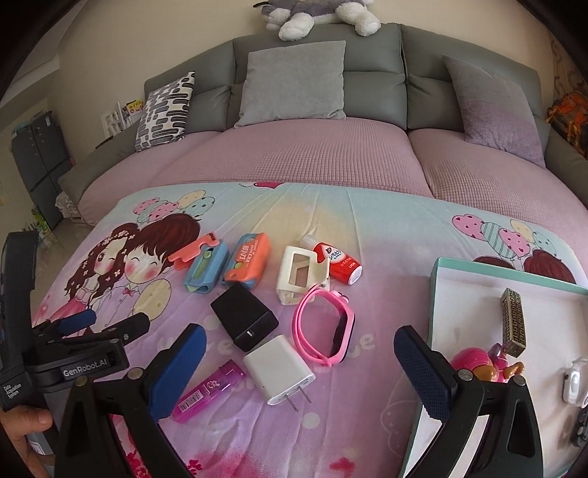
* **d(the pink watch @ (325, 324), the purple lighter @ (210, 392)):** 118 mm
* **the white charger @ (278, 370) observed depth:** 152 mm
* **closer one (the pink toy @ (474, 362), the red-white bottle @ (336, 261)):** the pink toy
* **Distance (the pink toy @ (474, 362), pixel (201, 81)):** 1324 mm
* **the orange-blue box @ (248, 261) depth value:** 230 mm
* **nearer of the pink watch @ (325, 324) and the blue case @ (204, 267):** the pink watch
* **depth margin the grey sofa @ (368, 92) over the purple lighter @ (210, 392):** 485 mm
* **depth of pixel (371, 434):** 124 mm
